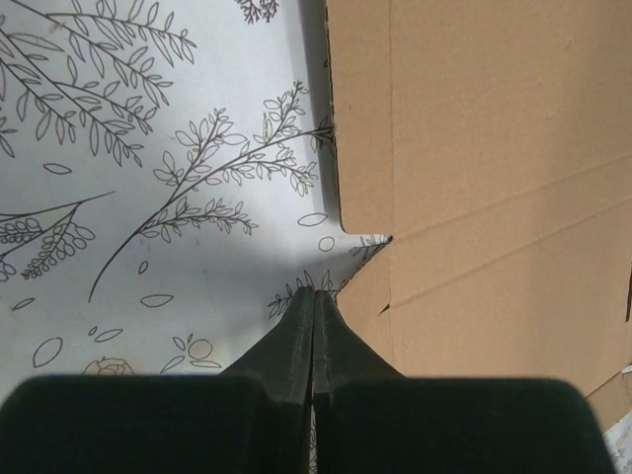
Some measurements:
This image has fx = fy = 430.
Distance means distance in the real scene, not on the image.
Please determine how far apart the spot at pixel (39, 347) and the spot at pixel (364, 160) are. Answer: 11.1cm
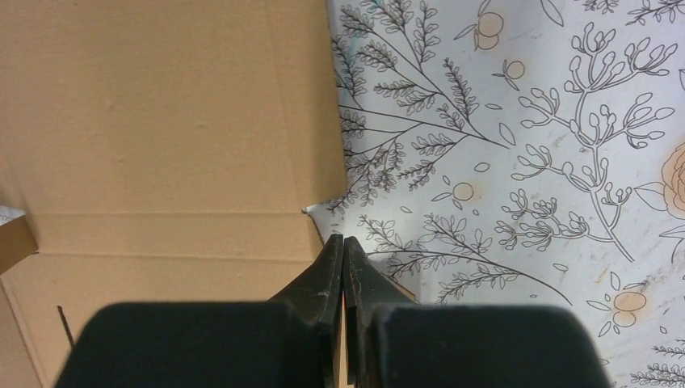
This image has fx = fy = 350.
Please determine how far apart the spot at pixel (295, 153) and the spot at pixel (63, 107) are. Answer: 13.0cm
